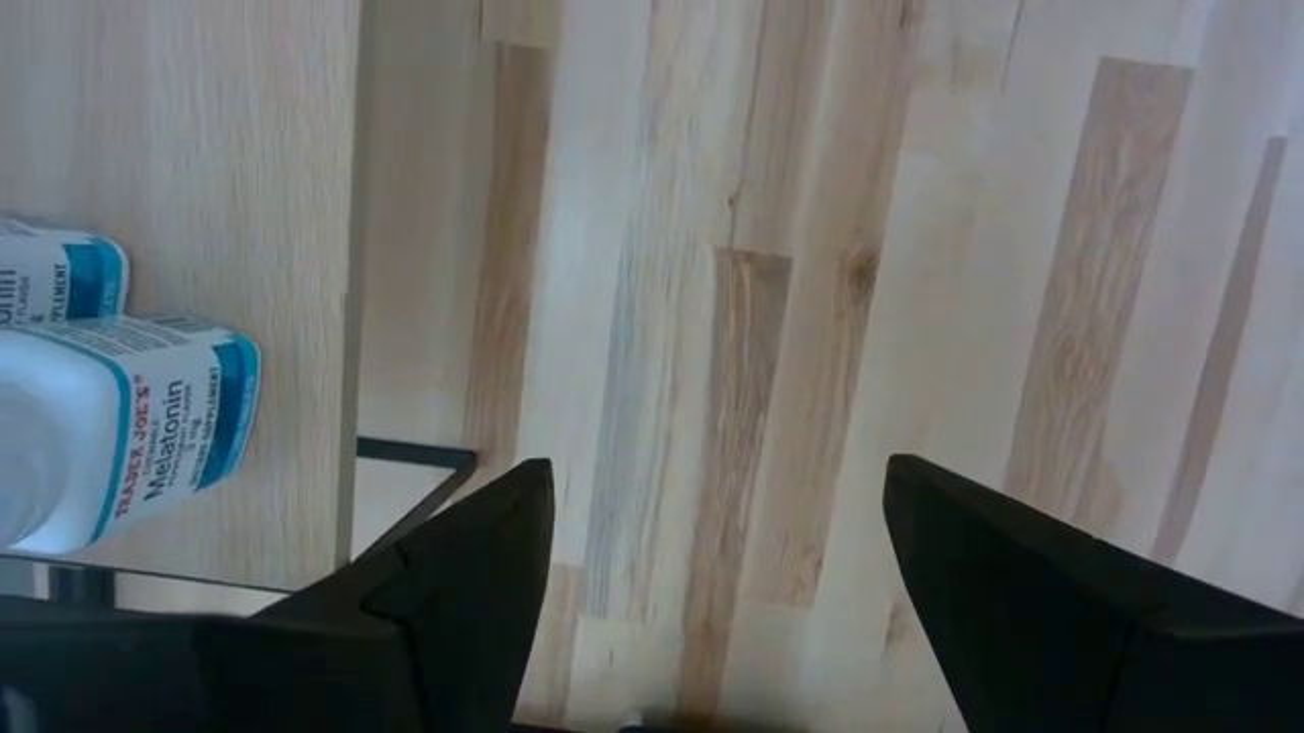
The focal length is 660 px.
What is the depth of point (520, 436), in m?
0.362
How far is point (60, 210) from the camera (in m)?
0.199
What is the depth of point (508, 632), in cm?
8.3
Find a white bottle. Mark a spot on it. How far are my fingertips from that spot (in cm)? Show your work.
Where the fingertips would meet: pixel (719, 488), depth ≈ 11.0 cm
White bottle: pixel (129, 389), depth ≈ 15.4 cm
Ahead = object depth − fingertip depth = 15.4 − 11.0 = 4.4 cm
Right of the fingertips ≈ -13.5 cm
Down from the fingertips ≈ -1.5 cm
Total distance = √(ahead² + right² + down²) = √(4.4² + (-13.5)² + (-1.5)²) = 14.3 cm
